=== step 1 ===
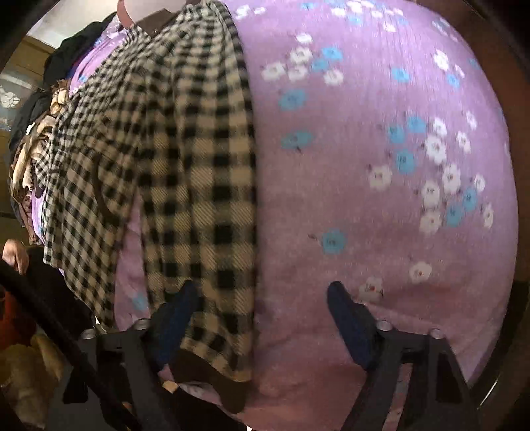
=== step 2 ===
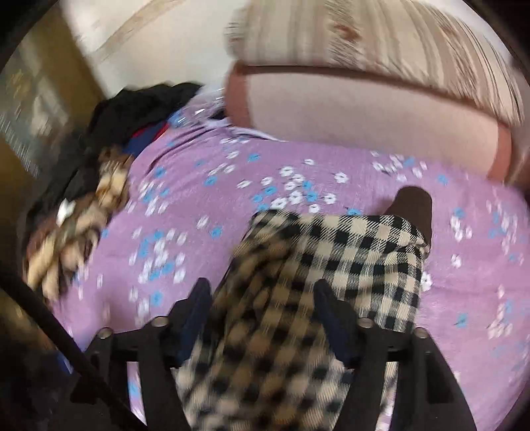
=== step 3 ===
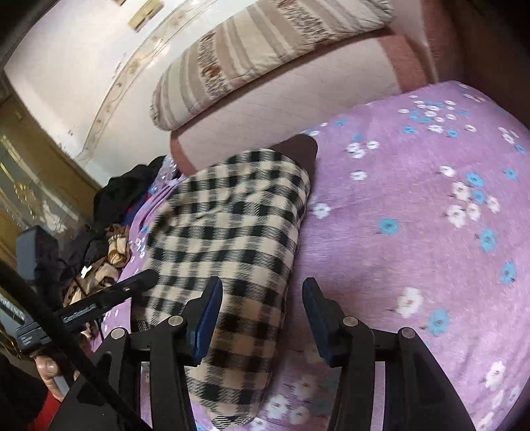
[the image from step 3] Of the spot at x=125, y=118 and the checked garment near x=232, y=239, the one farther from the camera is the spot at x=125, y=118.
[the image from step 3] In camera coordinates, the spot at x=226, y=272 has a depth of 16.7 cm.
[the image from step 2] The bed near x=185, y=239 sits 33.1 cm from the camera.
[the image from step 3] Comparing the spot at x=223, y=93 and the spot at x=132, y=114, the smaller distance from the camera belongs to the spot at x=223, y=93.
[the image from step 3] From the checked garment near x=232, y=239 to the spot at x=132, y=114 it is 97.6 cm.
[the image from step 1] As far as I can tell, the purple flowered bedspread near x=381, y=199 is 12.8 cm from the camera.
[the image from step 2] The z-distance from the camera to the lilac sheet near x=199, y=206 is 36.8 cm.
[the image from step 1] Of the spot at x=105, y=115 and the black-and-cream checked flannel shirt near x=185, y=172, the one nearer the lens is the black-and-cream checked flannel shirt near x=185, y=172.
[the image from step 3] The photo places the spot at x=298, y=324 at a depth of 18.6 cm.
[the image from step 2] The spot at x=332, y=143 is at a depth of 41.4 cm.
